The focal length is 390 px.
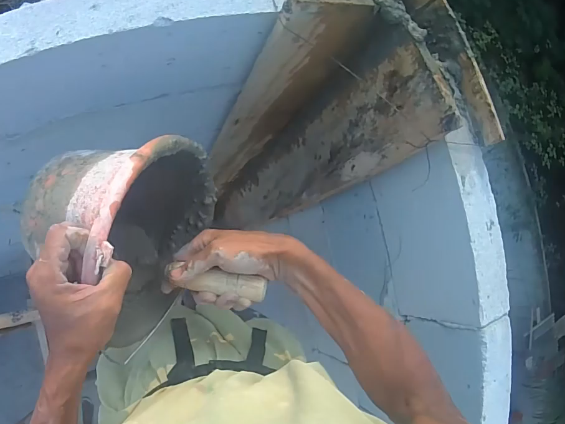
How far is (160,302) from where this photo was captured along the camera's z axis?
47.5 centimetres

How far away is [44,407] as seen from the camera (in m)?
0.272

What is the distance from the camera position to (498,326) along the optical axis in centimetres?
45.7

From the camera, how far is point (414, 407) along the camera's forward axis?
1.154ft

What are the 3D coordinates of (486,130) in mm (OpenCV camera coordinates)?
(286, -116, 464)

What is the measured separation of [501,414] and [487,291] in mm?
195

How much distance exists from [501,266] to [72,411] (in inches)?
21.80

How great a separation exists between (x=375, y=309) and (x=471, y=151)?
25.6cm

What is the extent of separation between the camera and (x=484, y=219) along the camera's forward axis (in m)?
0.464

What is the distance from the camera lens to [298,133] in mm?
771

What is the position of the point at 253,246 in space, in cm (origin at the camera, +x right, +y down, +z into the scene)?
(-3.1, 3.6, 41.0)

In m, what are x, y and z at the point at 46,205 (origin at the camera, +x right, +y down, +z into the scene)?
(-0.240, -0.012, 0.343)

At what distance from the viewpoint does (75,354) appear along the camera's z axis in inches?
11.12

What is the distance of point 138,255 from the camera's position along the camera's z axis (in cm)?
46.7

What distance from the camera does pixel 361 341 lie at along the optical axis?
1.313ft
